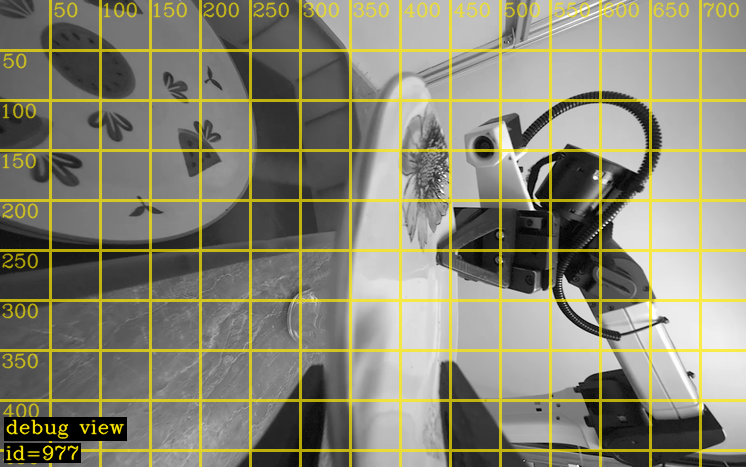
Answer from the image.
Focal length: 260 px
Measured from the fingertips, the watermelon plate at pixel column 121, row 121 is 0.214m away.
